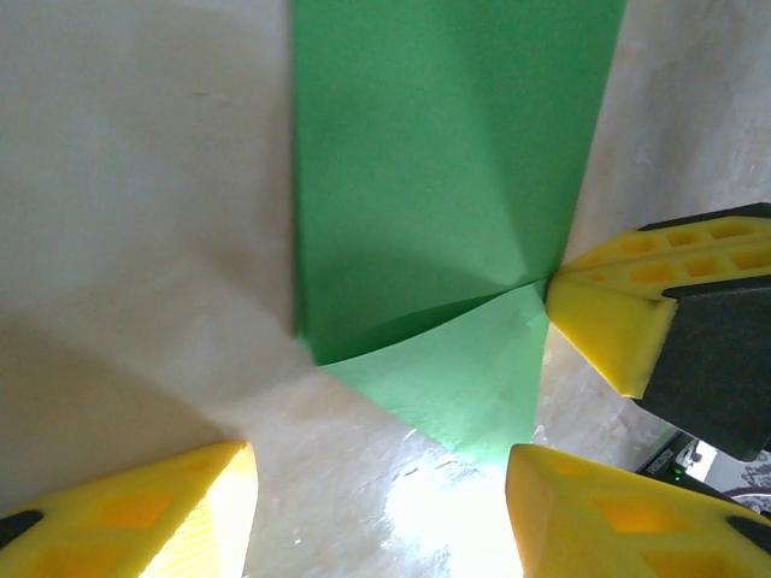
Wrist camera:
up or down in the cam view to aim at the green sheet at (448, 111) -> up
am i left of the green sheet at (448, 111)
(Y/N) -> Y
How far ahead of the fingertips is the green sheet at (448, 111), measured along the gripper's pointing direction (cm)? No need to be exact. -> ~4 centimetres
